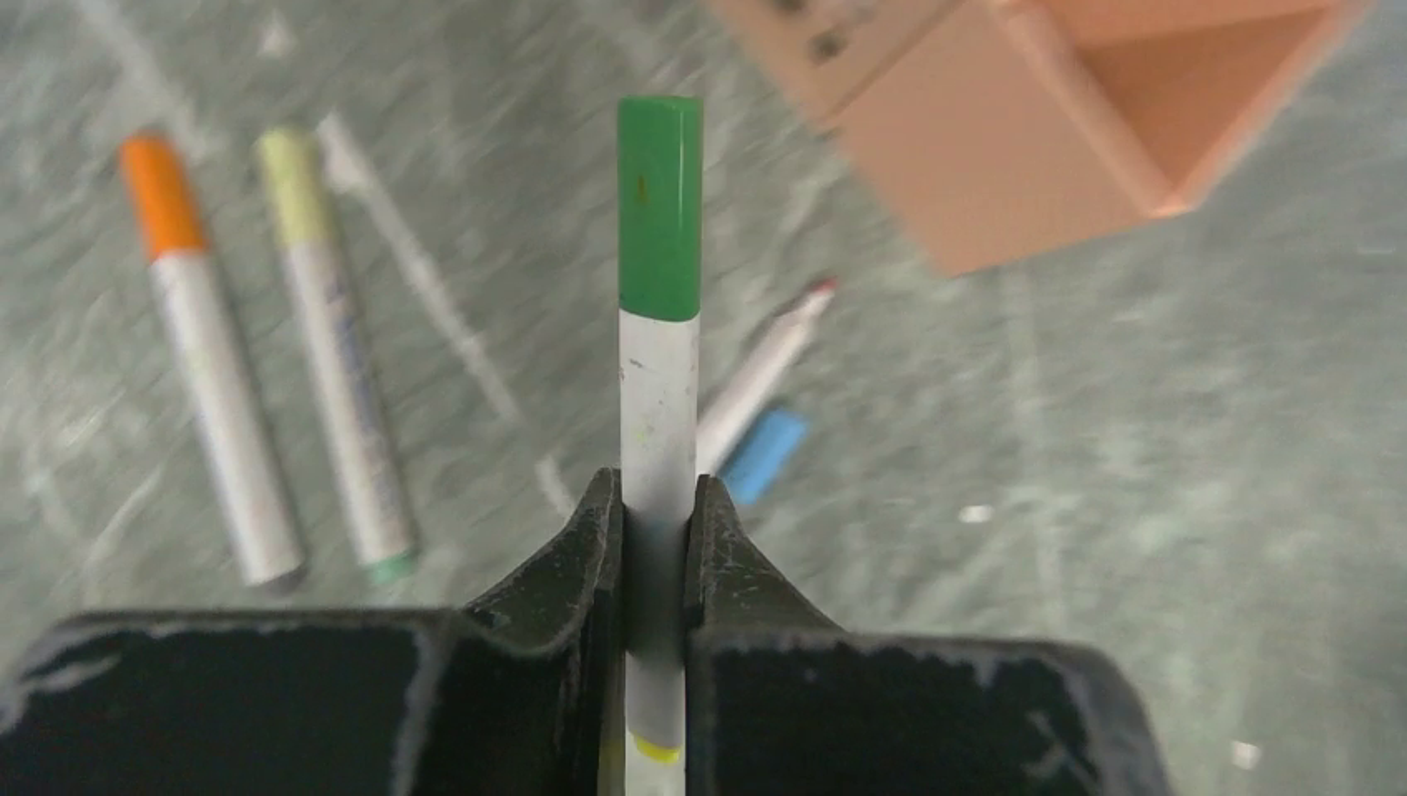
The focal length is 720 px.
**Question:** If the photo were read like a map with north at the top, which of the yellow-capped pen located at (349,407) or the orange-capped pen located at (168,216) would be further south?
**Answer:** the yellow-capped pen

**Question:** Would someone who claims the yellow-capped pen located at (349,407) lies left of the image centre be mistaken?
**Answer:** no

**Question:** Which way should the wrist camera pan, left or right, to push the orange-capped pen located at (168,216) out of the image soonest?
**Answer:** right

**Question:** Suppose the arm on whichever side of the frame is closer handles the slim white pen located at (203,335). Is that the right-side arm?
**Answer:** no

